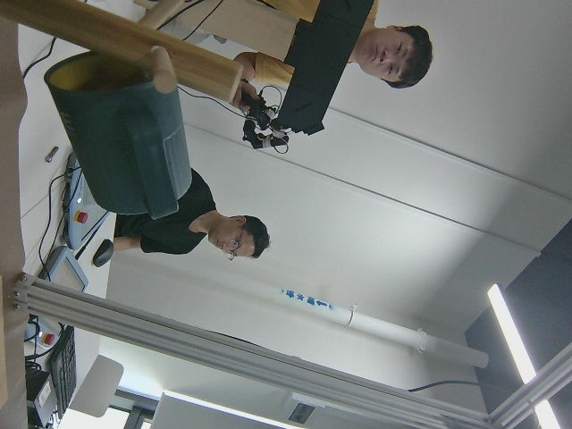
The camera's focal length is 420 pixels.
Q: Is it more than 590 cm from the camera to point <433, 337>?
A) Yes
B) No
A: B) No
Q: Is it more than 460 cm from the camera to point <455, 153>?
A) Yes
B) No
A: B) No
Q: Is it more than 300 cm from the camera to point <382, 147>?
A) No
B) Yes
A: A) No
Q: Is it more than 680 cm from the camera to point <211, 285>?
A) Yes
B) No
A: B) No
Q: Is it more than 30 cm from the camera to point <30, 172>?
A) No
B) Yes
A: B) Yes
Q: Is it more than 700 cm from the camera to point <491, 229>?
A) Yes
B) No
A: B) No
